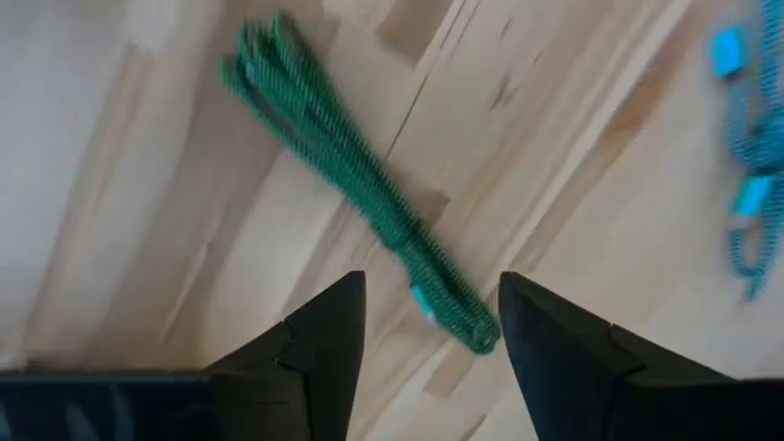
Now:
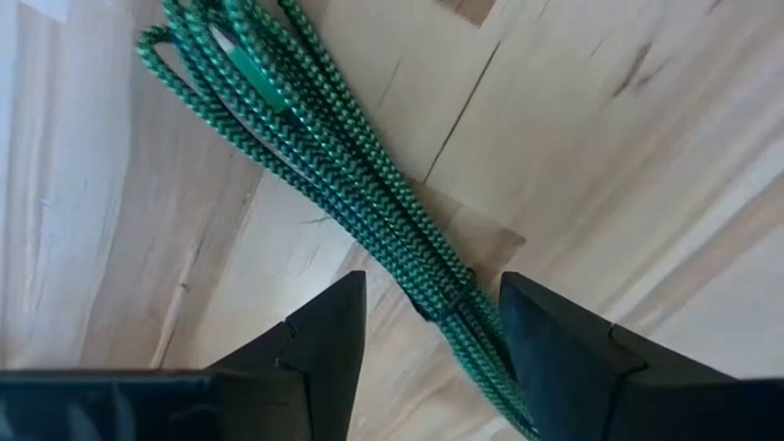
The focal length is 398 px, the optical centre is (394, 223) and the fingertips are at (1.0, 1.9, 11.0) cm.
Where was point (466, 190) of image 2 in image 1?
[413, 166]
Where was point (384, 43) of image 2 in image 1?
[362, 75]
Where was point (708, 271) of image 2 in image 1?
[560, 220]
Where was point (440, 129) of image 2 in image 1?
[395, 127]
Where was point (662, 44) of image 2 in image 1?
[515, 77]
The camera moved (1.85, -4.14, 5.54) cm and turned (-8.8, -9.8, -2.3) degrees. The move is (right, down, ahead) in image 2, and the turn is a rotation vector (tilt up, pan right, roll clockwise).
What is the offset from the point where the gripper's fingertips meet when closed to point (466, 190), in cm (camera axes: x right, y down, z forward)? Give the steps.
Match in image 1: (413, 166)
Lens distortion: small
Without the rotation = (413, 166) rotated by (8.8, 9.8, 2.3) degrees = (488, 102)
Disparity in y = 102 - 190 = -88 px
Pixels from centre = 102 - 223 = -121 px
Depth = (focal length * move down - pixels from centre * move ahead) / disparity = (398 * (-4.14) - (-121) * 5.54) / (-88) = (-1647.72 - (-670.34)) / (-88) = -977.38 / (-88) = 11.1 cm
Right of the camera = (x - centre x) * depth / focal length = (466 - 394) * 11.1 / 398 = 2.0 cm
Down from the camera = (y - centre y) * depth / focal length = (190 - 223) * 11.1 / 398 = -0.9 cm
Offset = (right, down, depth) - fingertips = (2.0, -0.9, 11.1) - (1.0, 1.9, 11.0) = (1.0, -2.8, 0.1) cm
Is that point where the fingertips would close? no
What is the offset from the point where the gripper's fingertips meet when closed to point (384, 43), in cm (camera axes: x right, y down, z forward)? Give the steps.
Match in image 1: (362, 75)
Lens distortion: small
Without the rotation = (362, 75) rotated by (8.8, 9.8, 2.3) degrees = (438, 0)
Disparity in x = 438 - 384 = 54 px
Pixels from centre = 438 - 394 = 44 px
Depth = (focal length * move right - pixels from centre * move ahead) / disparity = (398 * 1.85 - 44 * 5.54) / 54 = (736.3 - 243.76) / 54 = 492.54 / 54 = 9.1 cm
Right of the camera = (x - centre x) * depth / focal length = (384 - 394) * 9.1 / 398 = -0.2 cm
Down from the camera = (y - centre y) * depth / focal length = (43 - 223) * 9.1 / 398 = -4.1 cm
Offset = (right, down, depth) - fingertips = (-0.2, -4.1, 9.1) - (1.0, 1.9, 11.0) = (-1.2, -6.0, -1.9) cm
Is that point where the fingertips would close? no
